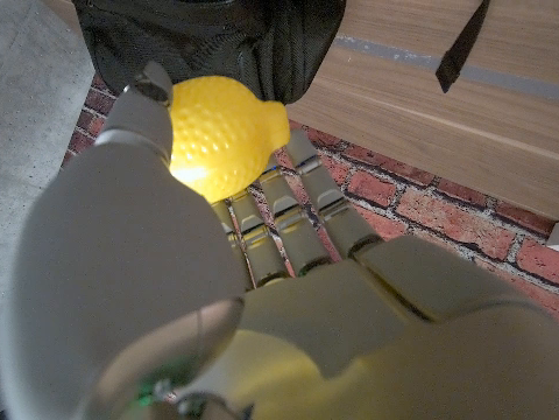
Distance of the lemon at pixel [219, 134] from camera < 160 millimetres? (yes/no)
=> Yes.
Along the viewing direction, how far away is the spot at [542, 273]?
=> 51.7 centimetres.
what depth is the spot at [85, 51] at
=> 82.7 centimetres.
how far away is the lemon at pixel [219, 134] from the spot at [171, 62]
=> 26.4 centimetres.
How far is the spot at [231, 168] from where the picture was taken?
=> 12.4 centimetres.
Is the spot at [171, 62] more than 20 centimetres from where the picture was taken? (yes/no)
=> Yes.
